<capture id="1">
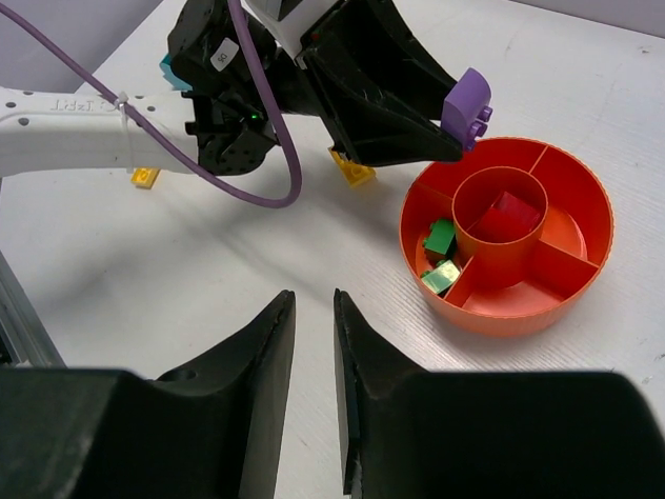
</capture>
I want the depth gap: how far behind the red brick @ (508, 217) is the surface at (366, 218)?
~165 mm.
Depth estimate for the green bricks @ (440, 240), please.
~351 mm.
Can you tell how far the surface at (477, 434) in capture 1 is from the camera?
~31 mm.
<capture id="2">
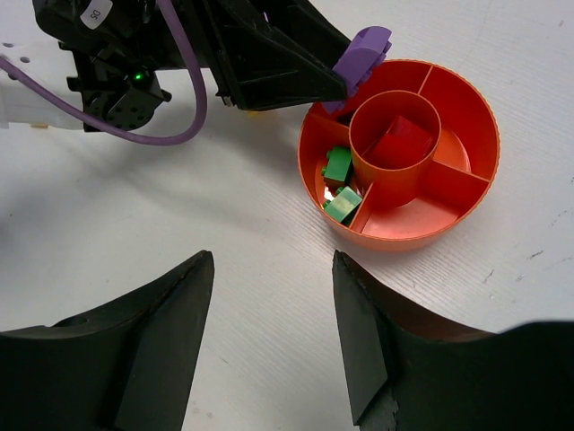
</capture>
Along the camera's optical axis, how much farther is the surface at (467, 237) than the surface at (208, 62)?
~60 mm.
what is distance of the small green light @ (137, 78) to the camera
~311 mm.
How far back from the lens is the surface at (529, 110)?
~340 mm.
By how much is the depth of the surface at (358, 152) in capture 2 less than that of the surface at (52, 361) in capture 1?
246 mm.
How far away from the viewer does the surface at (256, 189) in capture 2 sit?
~390 mm.
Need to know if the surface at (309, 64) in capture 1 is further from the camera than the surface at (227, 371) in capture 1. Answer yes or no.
Yes.
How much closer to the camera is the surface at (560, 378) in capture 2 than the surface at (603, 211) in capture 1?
261 mm.
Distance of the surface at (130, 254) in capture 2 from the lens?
~408 mm.
